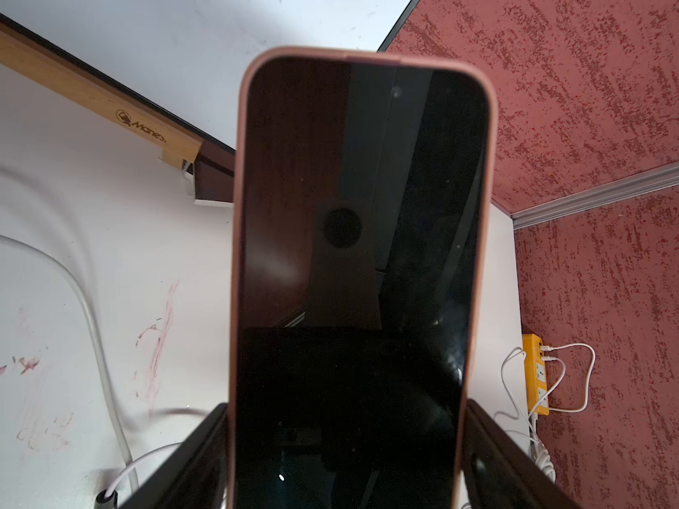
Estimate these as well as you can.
1. distance from the spot at pixel [348, 360] to the spot at pixel [408, 383]? Measure in mm. Tell me briefly.
Roughly 20 mm.
2. distance from the spot at pixel [443, 354] to the spot at pixel [536, 35]? Measure in mm. Tell me briefly.
Roughly 494 mm.
3. distance from the spot at pixel [37, 457] to the spot at pixel [550, 19]? Measure in mm. Tell me briefly.
Roughly 669 mm.
